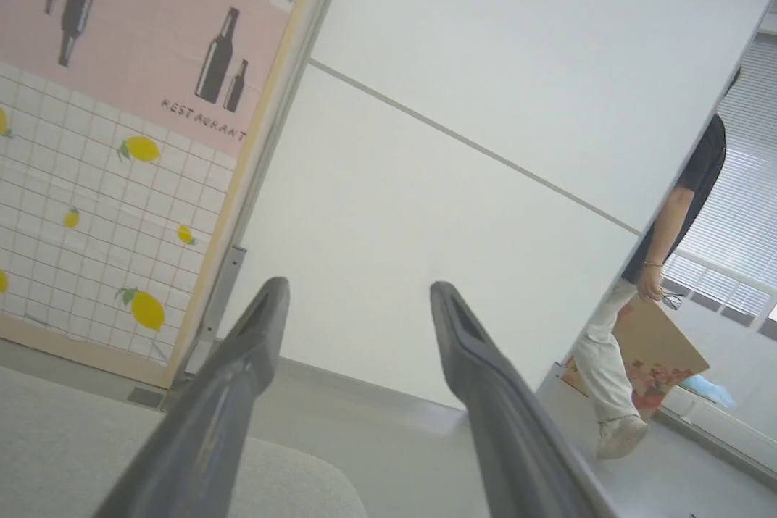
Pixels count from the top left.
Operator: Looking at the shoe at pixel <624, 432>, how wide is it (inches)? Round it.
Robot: Side to side, the width of the shoe at pixel <624, 432> is about 8 inches.
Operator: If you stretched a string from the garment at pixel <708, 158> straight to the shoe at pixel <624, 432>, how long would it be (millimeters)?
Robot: Taking depth into account, the garment at pixel <708, 158> and the shoe at pixel <624, 432> are 1152 millimeters apart.
